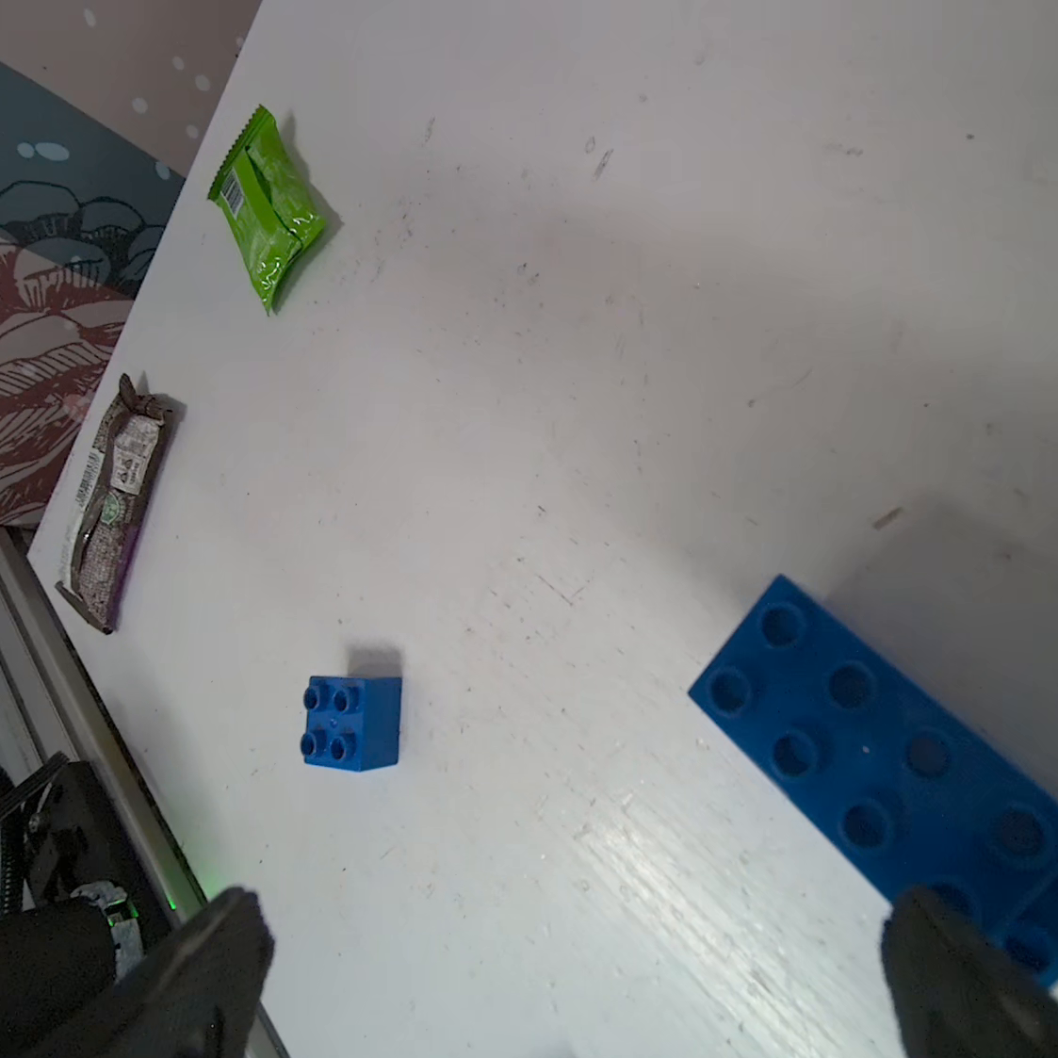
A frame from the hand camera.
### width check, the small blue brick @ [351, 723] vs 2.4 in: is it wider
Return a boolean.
false

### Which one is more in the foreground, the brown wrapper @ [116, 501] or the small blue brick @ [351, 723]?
small blue brick

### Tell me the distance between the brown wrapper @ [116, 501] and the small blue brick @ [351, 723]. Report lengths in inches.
8.5

